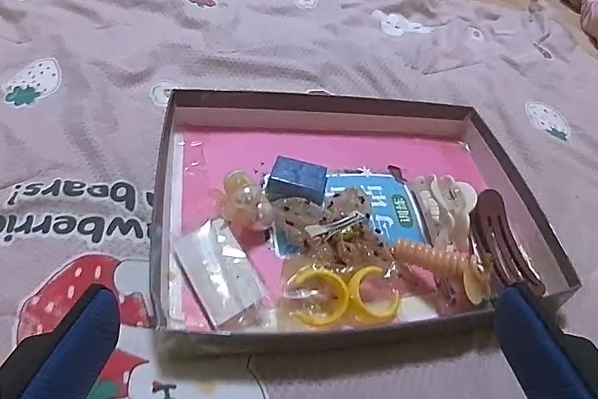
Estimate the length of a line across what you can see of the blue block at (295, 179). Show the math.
Real span ≈ 4.3 cm
Edge pixels: (268, 177), (325, 183)
Span in pixels = √((325 − 268)² + (183 − 177)²) = 57 px
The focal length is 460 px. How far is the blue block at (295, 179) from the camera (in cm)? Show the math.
Depth = focal length × real span / span in pixels = 460 × 4.3 / 57 = 34.7 cm
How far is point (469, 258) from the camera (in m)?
0.292
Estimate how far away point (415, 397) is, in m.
0.256
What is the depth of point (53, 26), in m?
0.477
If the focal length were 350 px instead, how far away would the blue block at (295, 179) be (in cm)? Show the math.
Depth = focal length × real span / span in pixels = 350 × 4.3 / 57 = 26.4 cm
